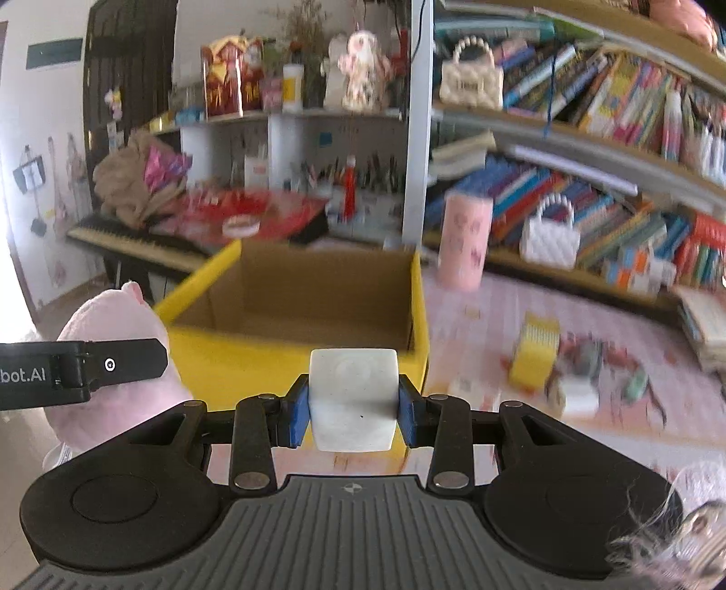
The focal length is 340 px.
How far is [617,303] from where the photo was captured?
557 mm

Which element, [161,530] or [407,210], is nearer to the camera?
[161,530]

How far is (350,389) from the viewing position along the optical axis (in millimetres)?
123

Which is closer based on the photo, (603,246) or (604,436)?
(604,436)

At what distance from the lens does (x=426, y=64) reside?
52.1 centimetres

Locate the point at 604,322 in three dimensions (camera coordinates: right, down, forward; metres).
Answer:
(0.465, 0.039, 0.499)

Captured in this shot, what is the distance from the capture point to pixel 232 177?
3.650 feet

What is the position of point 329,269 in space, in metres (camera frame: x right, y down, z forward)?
(-0.029, -0.041, 0.436)

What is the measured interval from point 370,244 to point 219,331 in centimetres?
47.0

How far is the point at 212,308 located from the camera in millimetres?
377

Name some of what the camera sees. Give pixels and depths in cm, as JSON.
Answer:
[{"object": "white block", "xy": [354, 400], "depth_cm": 12.2}, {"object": "yellow box", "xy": [295, 363], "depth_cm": 25.0}]

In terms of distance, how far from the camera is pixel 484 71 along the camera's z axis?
0.49 m

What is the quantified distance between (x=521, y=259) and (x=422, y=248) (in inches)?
8.43

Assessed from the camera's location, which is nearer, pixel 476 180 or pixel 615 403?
pixel 615 403

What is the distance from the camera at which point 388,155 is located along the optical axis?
2.845ft

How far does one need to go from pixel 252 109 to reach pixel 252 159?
0.16 meters

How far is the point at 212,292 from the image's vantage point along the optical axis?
37.5 cm
